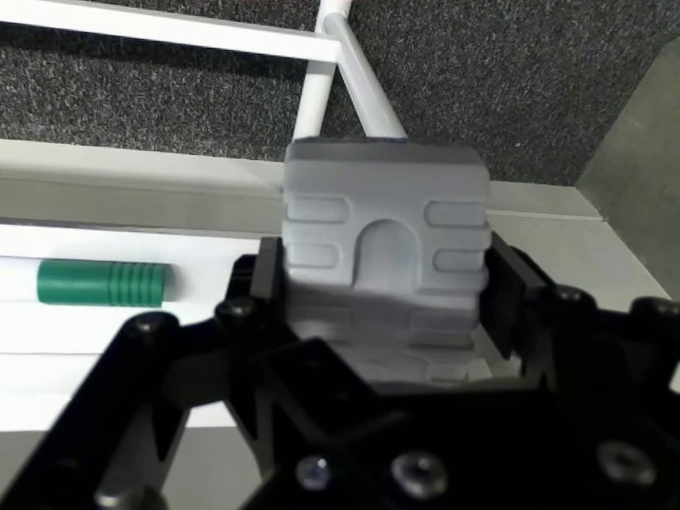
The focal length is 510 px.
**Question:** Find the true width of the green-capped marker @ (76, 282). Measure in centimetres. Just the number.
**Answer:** 1.6

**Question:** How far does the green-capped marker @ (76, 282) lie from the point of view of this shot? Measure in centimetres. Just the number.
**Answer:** 18.2

